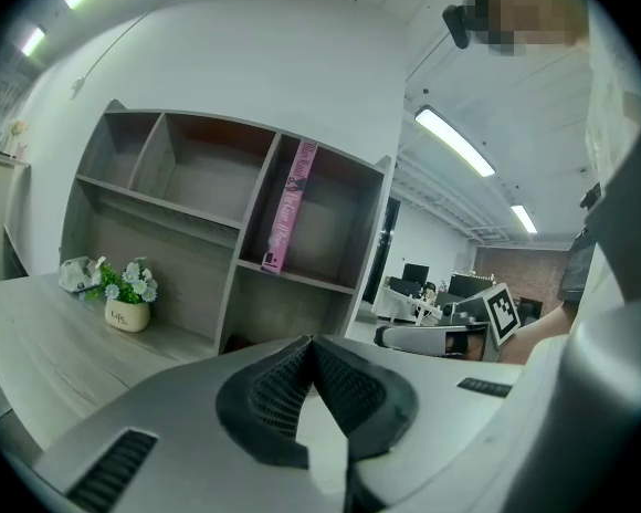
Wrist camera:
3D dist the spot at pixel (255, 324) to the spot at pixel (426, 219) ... 428.6 cm.
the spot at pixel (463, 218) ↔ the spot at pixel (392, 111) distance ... 430.2 cm.
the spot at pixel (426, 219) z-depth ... 358.1 cm.
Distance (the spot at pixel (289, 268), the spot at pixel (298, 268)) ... 5.1 cm.
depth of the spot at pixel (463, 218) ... 331.8 cm.
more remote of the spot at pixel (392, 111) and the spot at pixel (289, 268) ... The spot at pixel (392, 111).
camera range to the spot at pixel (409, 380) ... 4.8 cm.
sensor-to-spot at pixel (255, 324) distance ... 44.9 cm.
